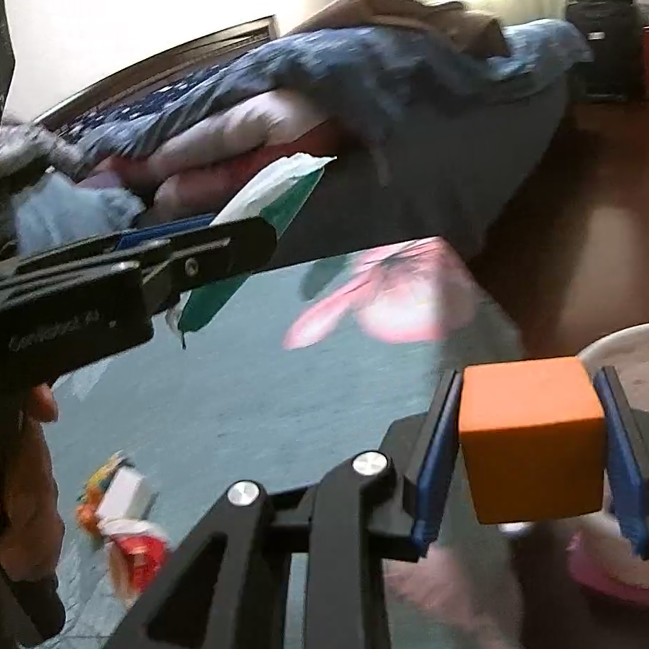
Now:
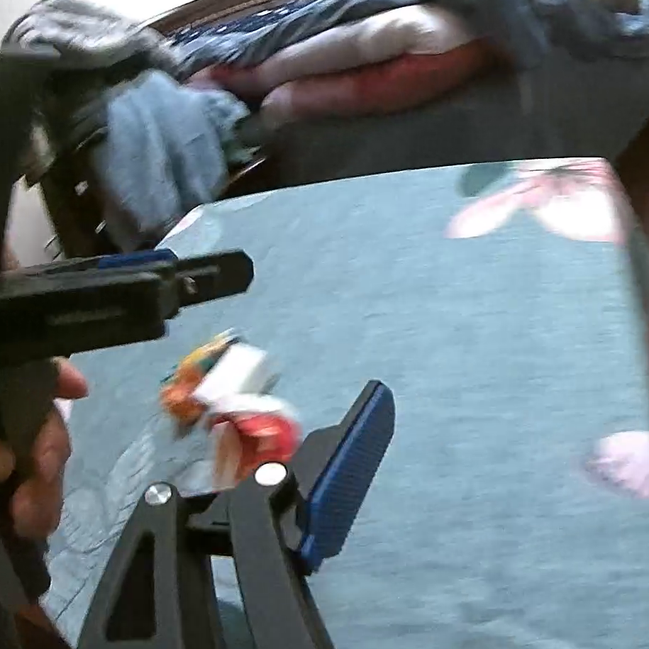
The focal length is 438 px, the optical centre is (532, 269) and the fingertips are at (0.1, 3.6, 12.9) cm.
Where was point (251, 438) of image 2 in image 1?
[129, 555]
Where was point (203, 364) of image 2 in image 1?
[103, 485]
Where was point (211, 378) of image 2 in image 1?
[107, 499]
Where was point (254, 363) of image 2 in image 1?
[135, 486]
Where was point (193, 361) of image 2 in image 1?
[97, 481]
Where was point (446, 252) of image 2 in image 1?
[282, 365]
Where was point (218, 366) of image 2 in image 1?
[111, 488]
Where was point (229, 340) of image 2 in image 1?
[119, 462]
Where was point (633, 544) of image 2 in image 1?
out of view
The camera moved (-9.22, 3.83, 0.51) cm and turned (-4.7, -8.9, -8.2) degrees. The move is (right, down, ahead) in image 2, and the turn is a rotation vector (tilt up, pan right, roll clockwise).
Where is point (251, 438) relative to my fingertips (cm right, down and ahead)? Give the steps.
Match in image 1: (129, 555)
Lens distortion: too large to triangulate
Depth by eye ≈ 16.3 cm
Right of the camera ≈ -13.2 cm
Down from the camera ≈ 7.9 cm
Offset = (right, down, depth) − fingertips = (-13.2, 7.9, 16.3) − (0.1, 3.6, 12.9) = (-13.3, 4.3, 3.4) cm
Between the fingers? no
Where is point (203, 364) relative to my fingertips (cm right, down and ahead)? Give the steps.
Match in image 1: (103, 485)
Lens distortion: too large to triangulate
Depth by eye ≈ 23.7 cm
Right of the camera ≈ -23.0 cm
Down from the camera ≈ 6.7 cm
Offset = (right, down, depth) − fingertips = (-23.0, 6.7, 23.7) − (0.1, 3.6, 12.9) = (-23.1, 3.1, 10.8) cm
Between the fingers? no
